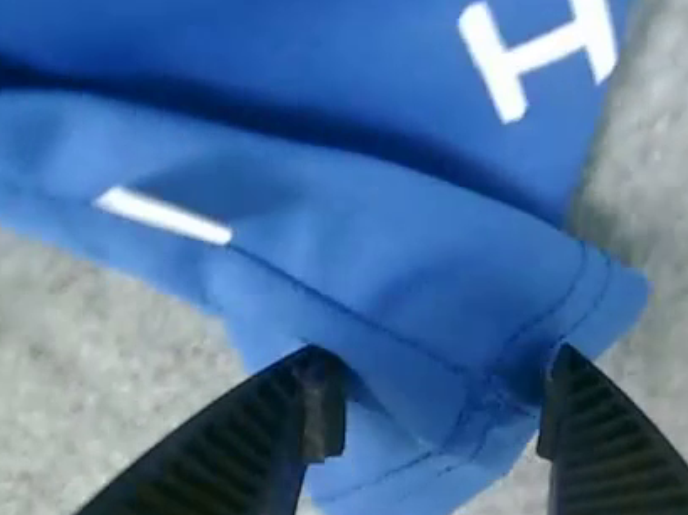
**Say the depth of the blue shirt at (263,5). No need to be exact.**
118 millimeters

**Say the depth of pixel (275,157). No need to be exact.**
123 millimeters

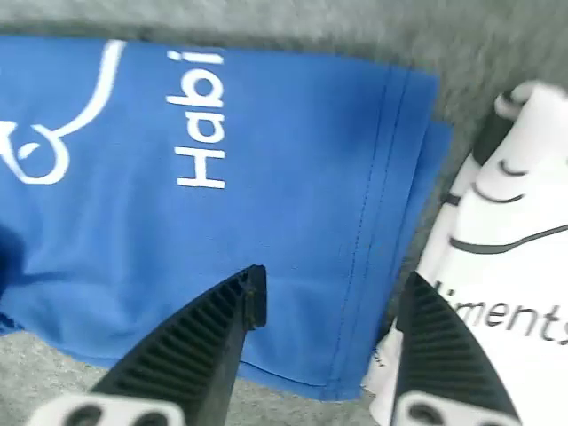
**Say the depth of the white shirt at (507,293). No need to be exact.**
174 millimeters

**Say the depth of the blue shirt at (177,177). No need to be exact.**
170 millimeters

